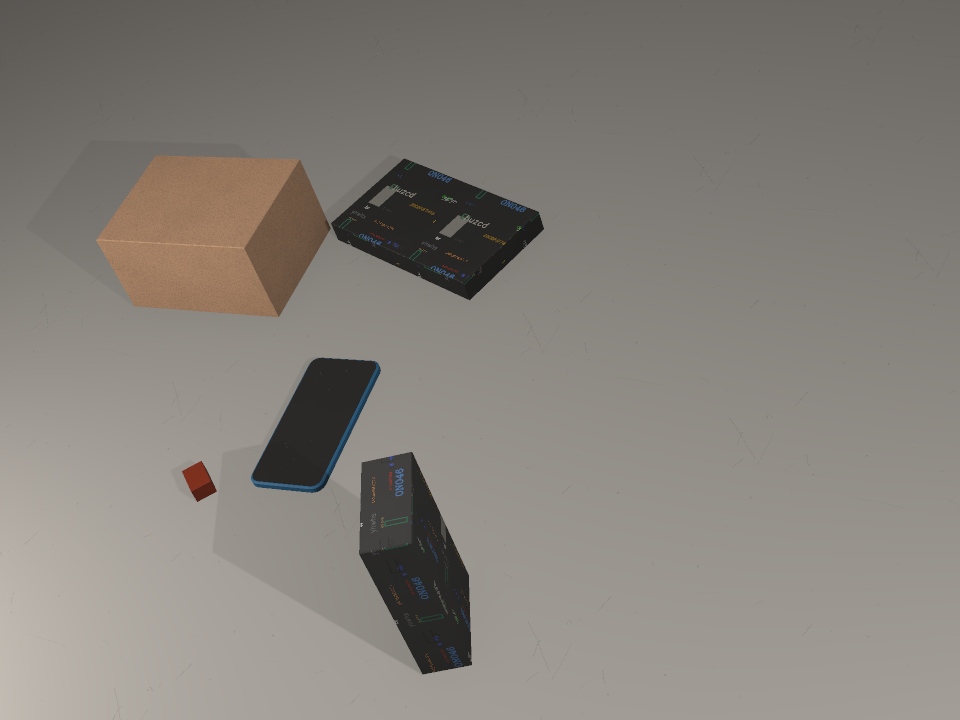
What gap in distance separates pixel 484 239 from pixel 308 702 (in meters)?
0.507

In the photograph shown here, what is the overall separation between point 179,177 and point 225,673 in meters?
0.567

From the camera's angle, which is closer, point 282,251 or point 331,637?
point 331,637

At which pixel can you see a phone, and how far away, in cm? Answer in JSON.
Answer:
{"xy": [316, 425], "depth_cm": 151.4}

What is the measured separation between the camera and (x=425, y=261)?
160.8cm

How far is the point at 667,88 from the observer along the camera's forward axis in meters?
1.734

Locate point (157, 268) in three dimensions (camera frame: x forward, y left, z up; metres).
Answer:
(1.658, 0.322, 0.091)

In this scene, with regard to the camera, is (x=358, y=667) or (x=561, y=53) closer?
(x=358, y=667)

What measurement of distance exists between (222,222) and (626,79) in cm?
46.1

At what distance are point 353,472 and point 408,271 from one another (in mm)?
255

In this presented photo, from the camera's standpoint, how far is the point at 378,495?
1.225m

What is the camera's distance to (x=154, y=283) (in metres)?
1.680

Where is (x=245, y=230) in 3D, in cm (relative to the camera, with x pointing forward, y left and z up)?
(160.2, 22.6, 12.5)

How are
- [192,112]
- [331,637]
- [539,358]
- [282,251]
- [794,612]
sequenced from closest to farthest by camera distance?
[794,612]
[331,637]
[539,358]
[282,251]
[192,112]

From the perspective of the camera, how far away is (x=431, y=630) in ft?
4.127

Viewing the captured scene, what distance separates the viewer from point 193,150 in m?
1.896

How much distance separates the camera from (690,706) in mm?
1213

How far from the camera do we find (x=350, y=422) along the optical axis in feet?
4.939
